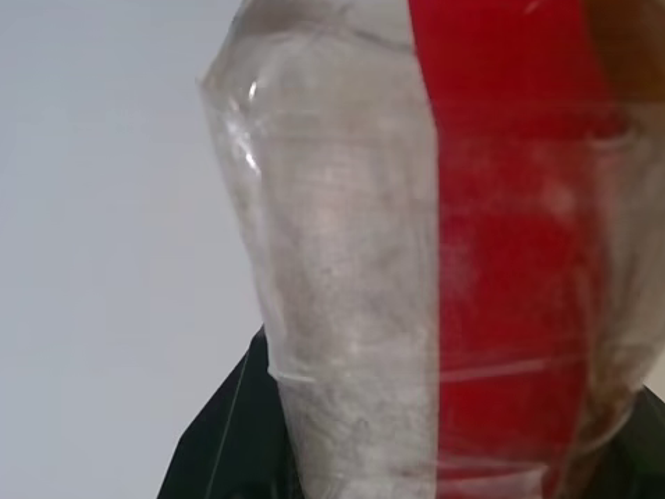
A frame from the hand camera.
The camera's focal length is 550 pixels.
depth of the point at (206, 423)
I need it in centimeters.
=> I'd say 6.7cm.
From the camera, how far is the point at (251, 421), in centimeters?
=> Around 6.6cm.
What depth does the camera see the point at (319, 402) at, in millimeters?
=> Maybe 65mm.
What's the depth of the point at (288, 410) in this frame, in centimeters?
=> 6.7cm, roughly.
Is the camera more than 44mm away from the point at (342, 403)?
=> yes
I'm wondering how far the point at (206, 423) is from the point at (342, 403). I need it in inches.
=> Around 0.7in.
